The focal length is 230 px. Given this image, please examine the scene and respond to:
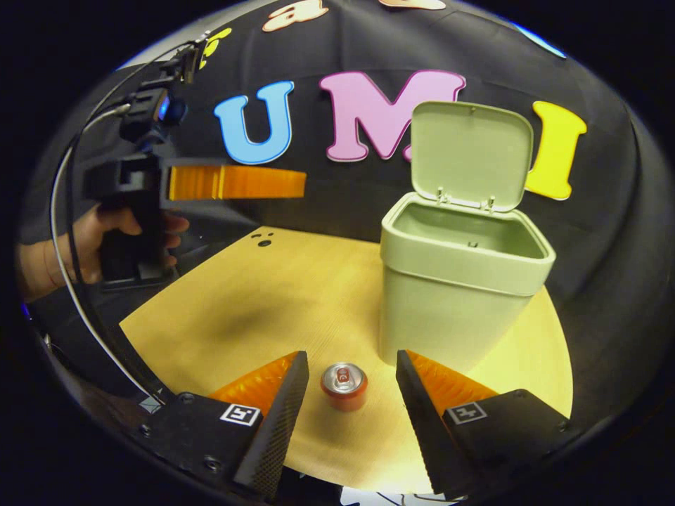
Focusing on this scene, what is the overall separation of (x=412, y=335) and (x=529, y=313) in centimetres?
36.5

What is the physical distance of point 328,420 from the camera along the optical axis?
26.0 centimetres

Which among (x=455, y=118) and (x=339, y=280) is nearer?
(x=455, y=118)

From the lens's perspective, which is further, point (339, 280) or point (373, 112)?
point (339, 280)

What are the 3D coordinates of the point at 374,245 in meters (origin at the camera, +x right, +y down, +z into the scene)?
(0.124, -0.029, 0.754)

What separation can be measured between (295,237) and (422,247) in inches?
26.72

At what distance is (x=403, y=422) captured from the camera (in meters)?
0.242

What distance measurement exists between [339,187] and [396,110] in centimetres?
30.8

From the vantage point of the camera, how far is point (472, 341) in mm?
262

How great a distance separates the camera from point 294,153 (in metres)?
0.602

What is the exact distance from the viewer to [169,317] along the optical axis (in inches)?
18.92

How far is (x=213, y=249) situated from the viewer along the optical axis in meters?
0.952

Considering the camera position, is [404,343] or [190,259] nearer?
[404,343]

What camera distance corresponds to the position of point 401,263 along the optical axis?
0.821ft

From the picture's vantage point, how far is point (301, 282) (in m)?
0.604

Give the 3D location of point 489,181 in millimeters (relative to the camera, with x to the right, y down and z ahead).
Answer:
(245, -136, 291)

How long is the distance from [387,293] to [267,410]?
23.9 cm
